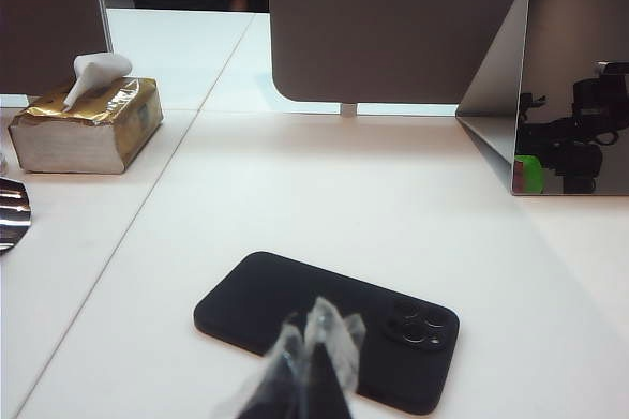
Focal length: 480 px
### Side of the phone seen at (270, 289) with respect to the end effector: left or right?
I'm going with left.

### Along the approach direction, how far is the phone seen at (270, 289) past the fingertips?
The phone seen at (270, 289) is 18.4 centimetres ahead.

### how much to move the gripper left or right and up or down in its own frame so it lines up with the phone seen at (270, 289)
Move 4.8 centimetres left and 15.8 centimetres down.

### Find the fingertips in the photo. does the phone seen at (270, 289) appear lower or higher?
The phone seen at (270, 289) is higher in the photo.

